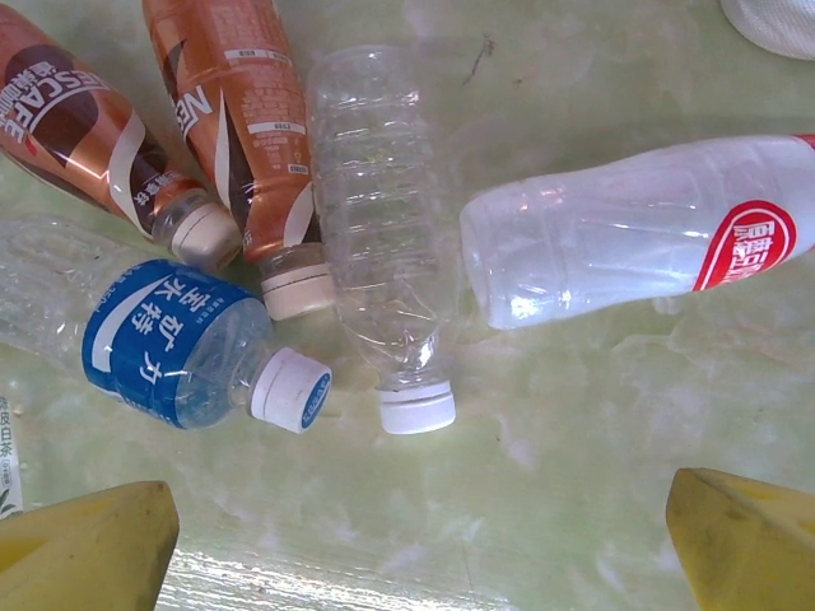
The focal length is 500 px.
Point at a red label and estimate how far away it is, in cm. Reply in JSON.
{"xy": [754, 238], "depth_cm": 17.8}
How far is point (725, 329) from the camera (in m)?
0.218
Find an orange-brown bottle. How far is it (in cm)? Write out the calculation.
Pixel: (69, 130)
Opposite edges: (69, 193), (133, 111)
Apparent size = sqrt((133 - 69)^2 + (193 - 111)^2) = 104 px
Real size: about 4.8 cm
Distance from the camera = focal length * real size / apparent size = 500 * 4.8 / 104 = 23.1 cm
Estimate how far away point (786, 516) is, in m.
0.070
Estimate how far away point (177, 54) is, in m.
0.204
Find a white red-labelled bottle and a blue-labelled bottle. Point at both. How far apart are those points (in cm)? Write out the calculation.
White red-labelled bottle: at (680, 219), depth: about 17.9 cm
Blue-labelled bottle: at (168, 337), depth: about 18.3 cm
Difference across the image: about 19.3 cm
Depth difference = 18.3 - 17.9 = 0.4 cm
Straight-line distance = sqrt(difference across the image^2 + depth difference^2) = sqrt(19.3^2 + 0.4^2) = 19.3 cm
